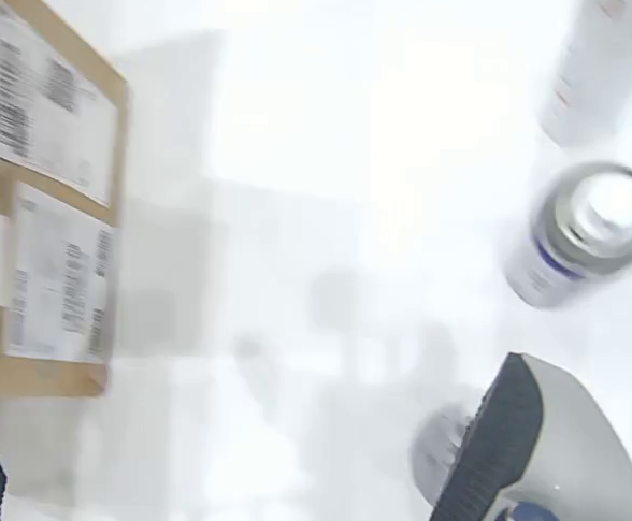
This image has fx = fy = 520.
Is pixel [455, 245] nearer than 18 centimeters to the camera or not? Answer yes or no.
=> No.
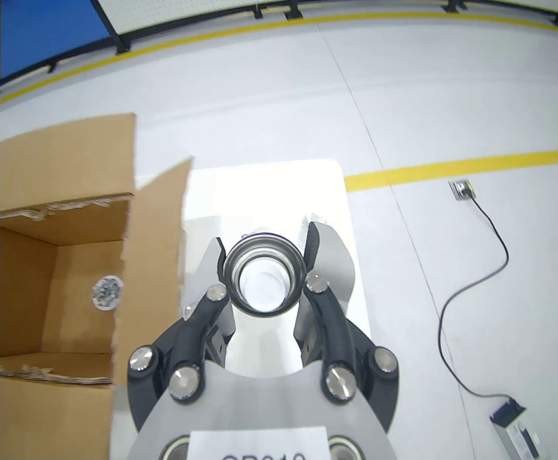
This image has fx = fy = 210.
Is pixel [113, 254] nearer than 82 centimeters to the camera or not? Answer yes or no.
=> Yes.
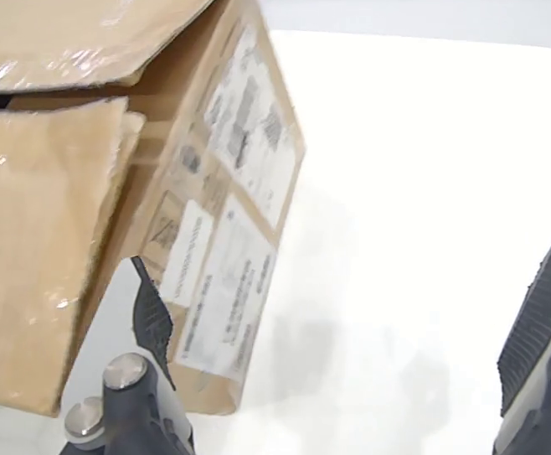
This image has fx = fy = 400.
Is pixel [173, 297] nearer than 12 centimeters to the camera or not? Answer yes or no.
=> No.
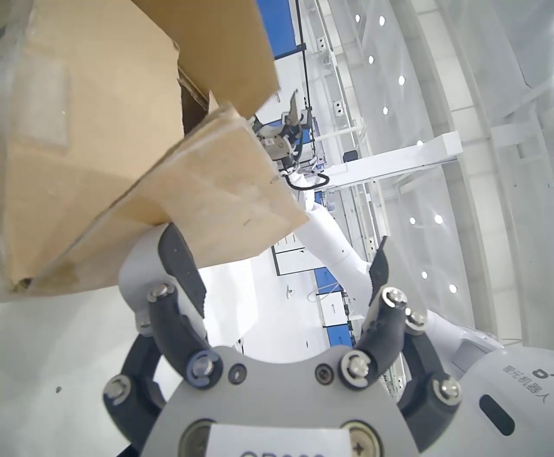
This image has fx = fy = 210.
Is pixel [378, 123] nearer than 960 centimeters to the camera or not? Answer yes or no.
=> Yes.
